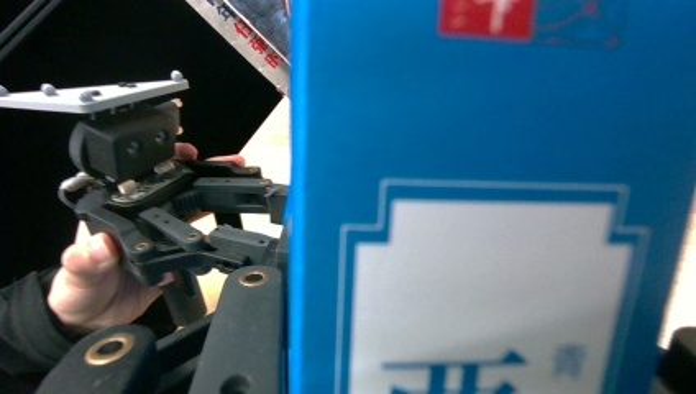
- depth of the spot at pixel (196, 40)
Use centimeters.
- 115.3 centimeters
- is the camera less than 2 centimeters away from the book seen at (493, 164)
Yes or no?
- no
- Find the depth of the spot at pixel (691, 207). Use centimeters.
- 4.7 centimeters
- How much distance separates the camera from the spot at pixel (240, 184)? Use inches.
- 8.7 inches
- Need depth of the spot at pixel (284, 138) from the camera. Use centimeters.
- 49.2 centimeters
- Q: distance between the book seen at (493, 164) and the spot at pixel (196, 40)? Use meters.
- 1.319 meters
